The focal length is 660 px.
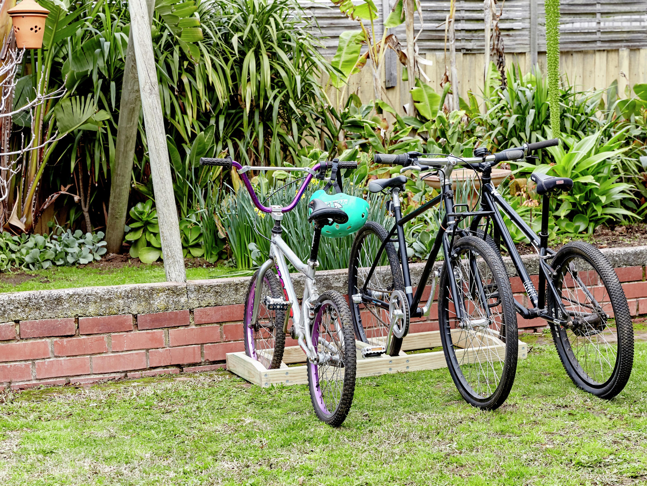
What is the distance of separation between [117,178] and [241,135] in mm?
1254

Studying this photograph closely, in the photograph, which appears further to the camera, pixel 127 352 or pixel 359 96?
pixel 359 96

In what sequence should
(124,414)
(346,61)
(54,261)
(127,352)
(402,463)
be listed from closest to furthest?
(402,463) < (124,414) < (127,352) < (54,261) < (346,61)

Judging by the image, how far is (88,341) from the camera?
11.8 ft

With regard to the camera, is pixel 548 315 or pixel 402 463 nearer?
pixel 402 463

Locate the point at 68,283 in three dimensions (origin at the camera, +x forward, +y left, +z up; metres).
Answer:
(4.11, 1.58, -0.25)

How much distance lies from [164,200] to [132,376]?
100cm

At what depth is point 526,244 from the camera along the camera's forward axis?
15.6 feet

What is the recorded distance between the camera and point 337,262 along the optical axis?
4.18m

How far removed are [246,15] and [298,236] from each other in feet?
7.38

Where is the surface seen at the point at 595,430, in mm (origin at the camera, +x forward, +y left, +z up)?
(2652, -1087, -748)

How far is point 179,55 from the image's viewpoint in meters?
5.01

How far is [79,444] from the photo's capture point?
275 centimetres

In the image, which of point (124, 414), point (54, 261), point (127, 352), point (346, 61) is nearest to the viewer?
point (124, 414)

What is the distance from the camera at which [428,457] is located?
2.48 metres

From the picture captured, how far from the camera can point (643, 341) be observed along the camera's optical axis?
3.94 metres

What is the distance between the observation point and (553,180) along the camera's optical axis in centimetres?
301

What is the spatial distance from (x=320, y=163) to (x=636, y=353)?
2048 mm

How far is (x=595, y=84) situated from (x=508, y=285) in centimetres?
585

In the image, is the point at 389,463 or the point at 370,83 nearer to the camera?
the point at 389,463

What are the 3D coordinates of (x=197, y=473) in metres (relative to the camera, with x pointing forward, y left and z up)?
(2.45, 0.47, -0.85)

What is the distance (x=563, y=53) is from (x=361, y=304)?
5.22m

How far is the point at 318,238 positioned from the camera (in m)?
3.10
